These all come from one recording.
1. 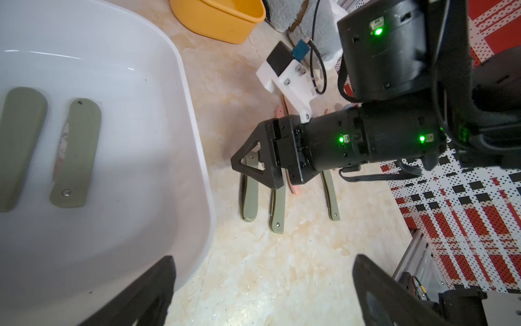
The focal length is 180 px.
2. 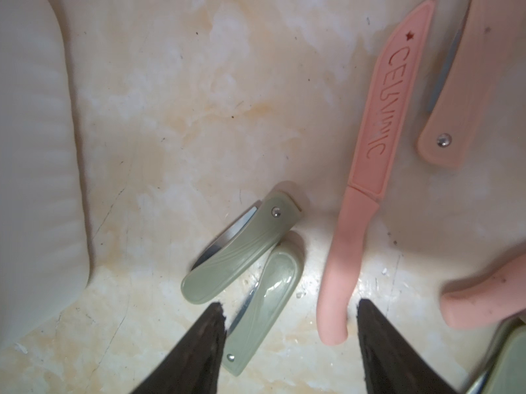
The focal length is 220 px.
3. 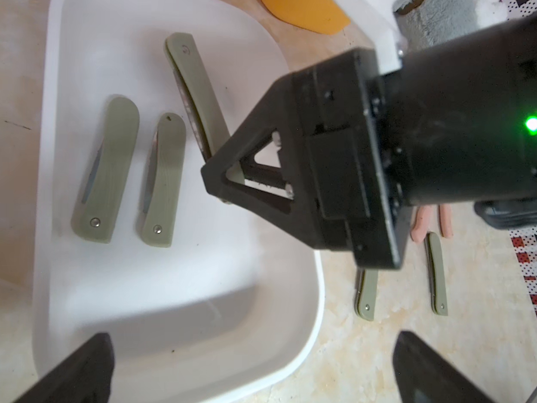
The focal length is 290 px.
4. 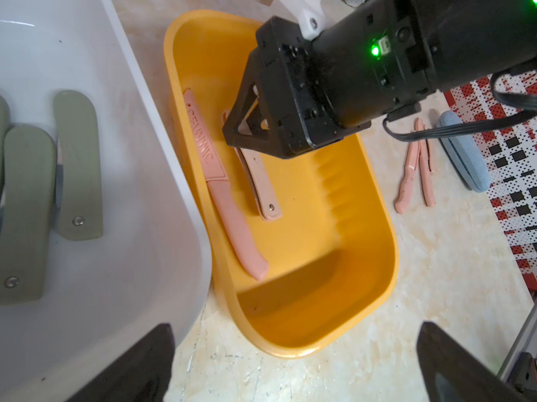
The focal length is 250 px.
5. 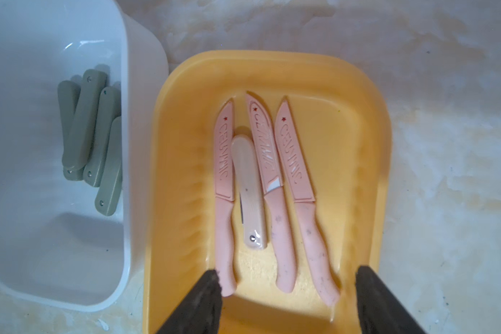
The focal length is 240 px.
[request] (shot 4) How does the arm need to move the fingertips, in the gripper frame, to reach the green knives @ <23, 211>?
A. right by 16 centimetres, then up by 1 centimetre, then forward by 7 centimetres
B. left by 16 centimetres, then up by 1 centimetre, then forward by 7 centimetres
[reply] B. left by 16 centimetres, then up by 1 centimetre, then forward by 7 centimetres
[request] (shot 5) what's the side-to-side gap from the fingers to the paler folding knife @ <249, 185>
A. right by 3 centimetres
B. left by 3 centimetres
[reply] B. left by 3 centimetres
